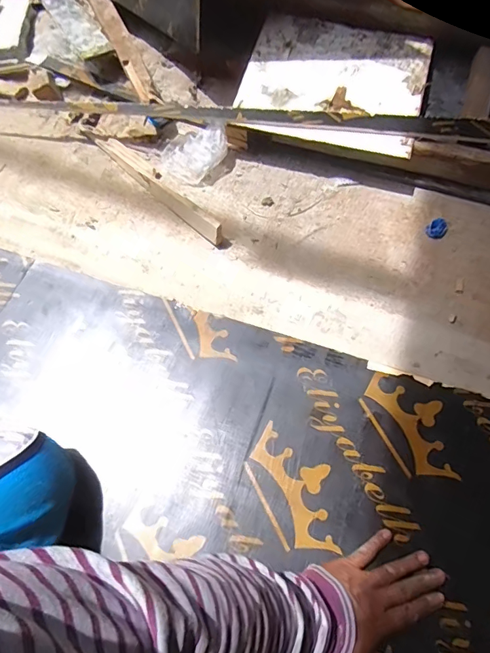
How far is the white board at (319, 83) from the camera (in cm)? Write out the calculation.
Endpoints: (246, 67), (422, 100)
Physical span ≈ 35.3 cm
Span in the image = √((422 - 246)² + (100 - 67)²) = 179 px
Focal length ≈ 430 px
Depth = focal length · physical span / span in the image = 430 · 35.3 / 179 = 84.8 cm
